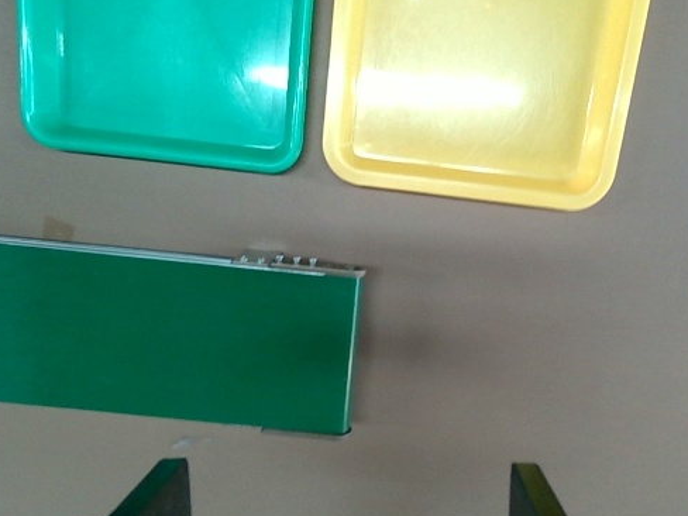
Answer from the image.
the yellow tray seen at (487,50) approach depth from the jaw tips: 14 inches
L/R of the yellow tray w.r.t. gripper: right
